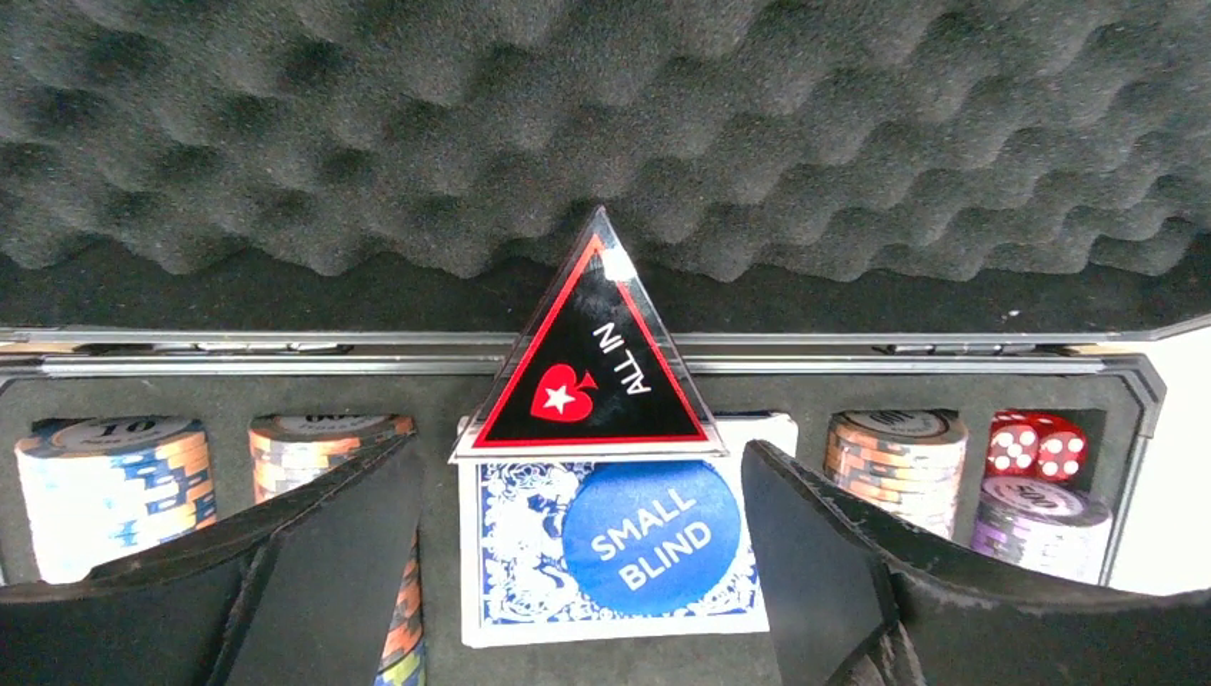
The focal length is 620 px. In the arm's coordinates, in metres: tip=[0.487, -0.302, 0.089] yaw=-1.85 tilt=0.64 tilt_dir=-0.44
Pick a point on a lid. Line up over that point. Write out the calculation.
Lid: at (918, 170)
Going straight down, the gripper lands at: (581, 441)
Error right in the picture: about 0.076 m
Error up in the picture: about 0.066 m
Picture right, in the arm's axes = (cos(yaw), sin(yaw)) = (cos(-1.85), sin(-1.85)) = (-0.276, -0.961)
Picture up, in the arm's axes = (-sin(yaw), cos(yaw)) = (0.961, -0.276)
Move = error right * picture right + error up * picture up = 0.076 * (-0.276, -0.961) + 0.066 * (0.961, -0.276) = (0.042, -0.091) m
Target = tip + move = (0.487, -0.302) + (0.042, -0.091) = (0.529, -0.393) m
Length of the move = sqrt(0.042^2 + (-0.091)^2) = 0.100 m
Already lined up (within 0.02 m)? 0.100 >= 0.02, so no
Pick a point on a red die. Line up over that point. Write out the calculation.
Red die: at (1016, 435)
Going straight down, the gripper lands at: (581, 441)
Error right in the picture: about 0.137 m
Error up in the picture: about -0.011 m
Picture right, in the arm's axes = (cos(yaw), sin(yaw)) = (cos(-1.85), sin(-1.85)) = (-0.276, -0.961)
Picture up, in the arm's axes = (-sin(yaw), cos(yaw)) = (0.961, -0.276)
Move = error right * picture right + error up * picture up = 0.137 * (-0.276, -0.961) + (-0.011) * (0.961, -0.276) = (-0.048, -0.129) m
Target = tip + move = (0.487, -0.302) + (-0.048, -0.129) = (0.439, -0.431) m
Length of the move = sqrt((-0.048)^2 + (-0.129)^2) = 0.138 m
Already lined up (within 0.02 m)? 0.138 >= 0.02, so no
